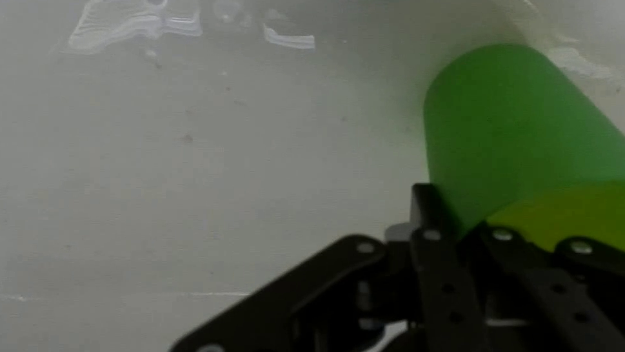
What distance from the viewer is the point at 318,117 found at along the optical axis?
0.679ft

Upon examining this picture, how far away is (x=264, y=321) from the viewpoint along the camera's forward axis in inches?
3.75

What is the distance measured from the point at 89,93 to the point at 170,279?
117 millimetres

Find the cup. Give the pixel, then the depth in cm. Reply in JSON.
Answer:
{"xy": [515, 123], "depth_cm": 14.2}

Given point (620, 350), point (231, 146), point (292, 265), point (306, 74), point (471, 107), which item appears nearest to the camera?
point (620, 350)

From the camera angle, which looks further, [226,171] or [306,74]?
[226,171]

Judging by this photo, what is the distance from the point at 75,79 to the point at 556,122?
0.175 metres

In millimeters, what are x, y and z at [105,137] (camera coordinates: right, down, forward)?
(-87, -17, 208)

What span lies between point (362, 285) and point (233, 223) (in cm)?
13.9

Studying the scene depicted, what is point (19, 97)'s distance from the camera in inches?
7.66

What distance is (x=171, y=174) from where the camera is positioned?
0.223 meters

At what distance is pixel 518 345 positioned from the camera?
0.087 m

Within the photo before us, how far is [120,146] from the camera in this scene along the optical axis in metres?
0.212

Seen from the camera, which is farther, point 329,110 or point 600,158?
point 329,110

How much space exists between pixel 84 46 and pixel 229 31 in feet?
0.176

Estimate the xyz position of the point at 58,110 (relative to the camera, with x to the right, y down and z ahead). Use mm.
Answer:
(-102, -27, 199)

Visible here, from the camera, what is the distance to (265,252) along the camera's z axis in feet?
0.852

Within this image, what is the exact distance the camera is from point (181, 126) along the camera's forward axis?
20.7cm
